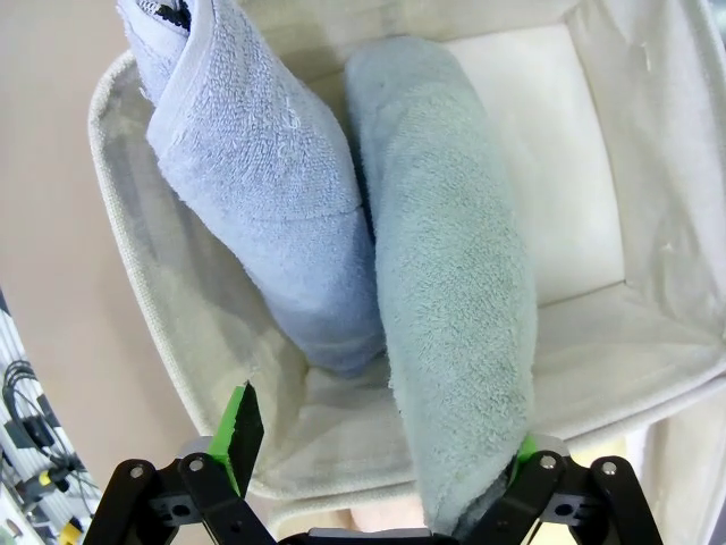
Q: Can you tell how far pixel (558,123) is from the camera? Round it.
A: Close to 10 in.
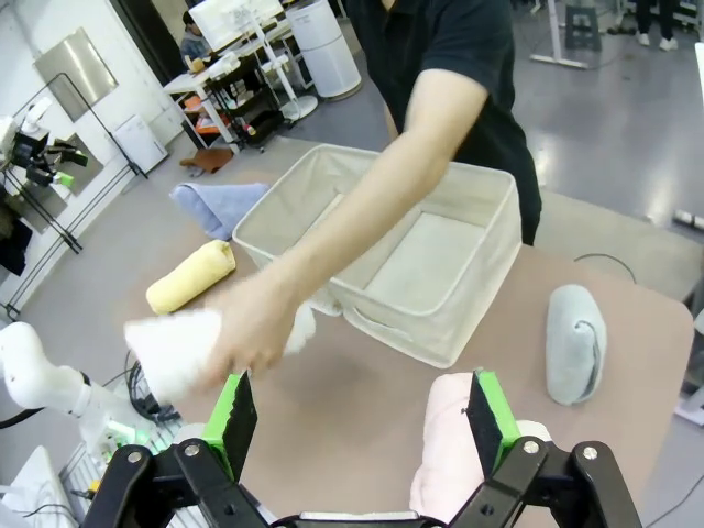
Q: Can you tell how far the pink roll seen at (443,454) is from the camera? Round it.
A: Close to 17 in.
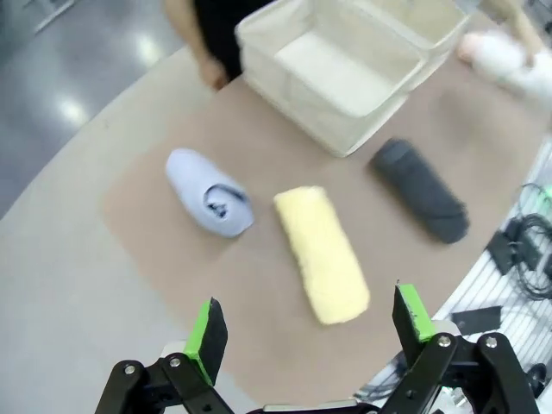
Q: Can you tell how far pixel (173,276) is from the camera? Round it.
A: Close to 21 in.
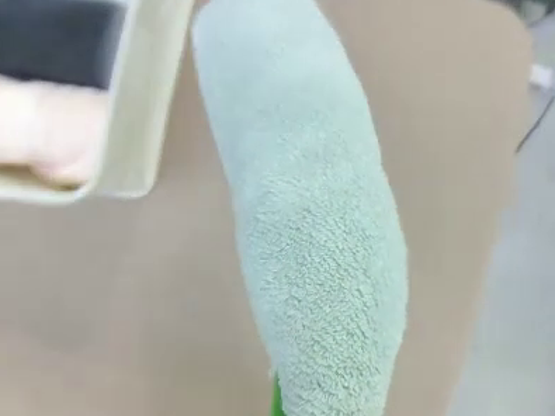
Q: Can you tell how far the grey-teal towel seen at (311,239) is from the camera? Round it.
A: Close to 5 in.
